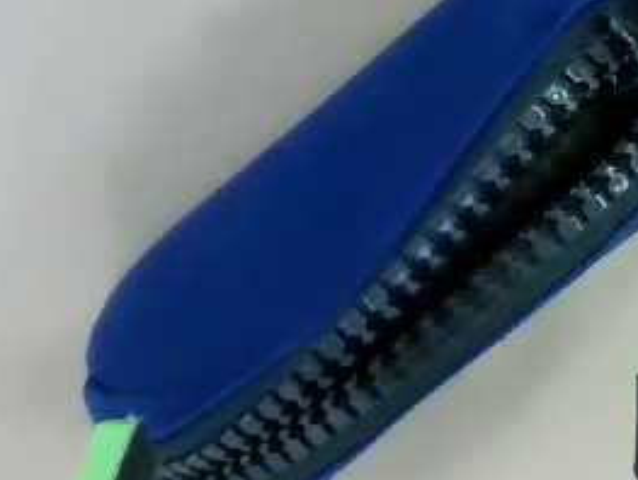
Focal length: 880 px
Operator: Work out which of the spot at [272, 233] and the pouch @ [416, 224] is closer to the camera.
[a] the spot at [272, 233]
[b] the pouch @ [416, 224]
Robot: [b]
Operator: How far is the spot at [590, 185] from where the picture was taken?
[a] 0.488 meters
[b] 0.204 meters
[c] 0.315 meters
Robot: [b]
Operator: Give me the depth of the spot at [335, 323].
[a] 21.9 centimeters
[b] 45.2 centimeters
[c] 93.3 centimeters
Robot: [a]
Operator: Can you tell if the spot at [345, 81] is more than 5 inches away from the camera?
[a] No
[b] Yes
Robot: [b]
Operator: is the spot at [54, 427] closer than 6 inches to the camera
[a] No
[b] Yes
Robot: [a]
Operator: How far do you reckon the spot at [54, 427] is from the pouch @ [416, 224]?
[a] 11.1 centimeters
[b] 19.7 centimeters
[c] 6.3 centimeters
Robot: [b]
